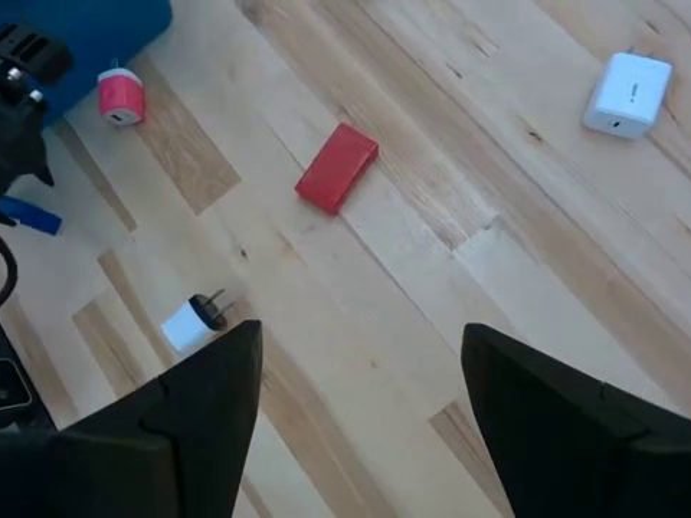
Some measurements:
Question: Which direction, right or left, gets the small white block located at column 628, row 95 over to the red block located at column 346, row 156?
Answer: left

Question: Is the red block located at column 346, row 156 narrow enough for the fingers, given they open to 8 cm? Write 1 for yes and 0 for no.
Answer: 1

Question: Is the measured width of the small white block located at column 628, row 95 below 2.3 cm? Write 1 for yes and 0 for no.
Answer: 0

